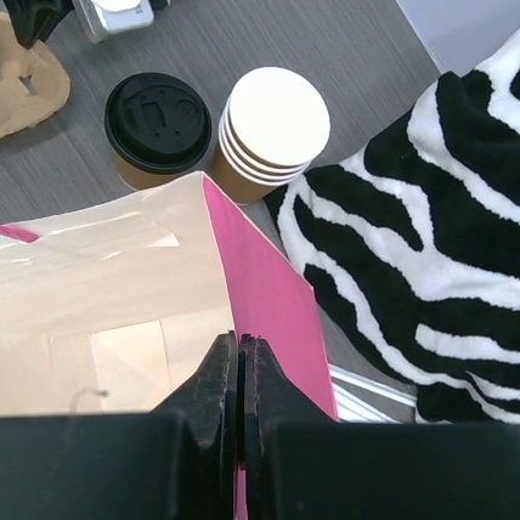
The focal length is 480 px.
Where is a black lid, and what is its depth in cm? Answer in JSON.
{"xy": [158, 119], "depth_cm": 38.7}
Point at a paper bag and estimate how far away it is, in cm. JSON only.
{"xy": [90, 317], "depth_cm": 33.7}
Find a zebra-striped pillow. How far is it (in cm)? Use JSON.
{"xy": [468, 247], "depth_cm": 41.1}
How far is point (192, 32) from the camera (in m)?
0.53
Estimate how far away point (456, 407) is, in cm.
48.7
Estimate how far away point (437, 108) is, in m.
0.42
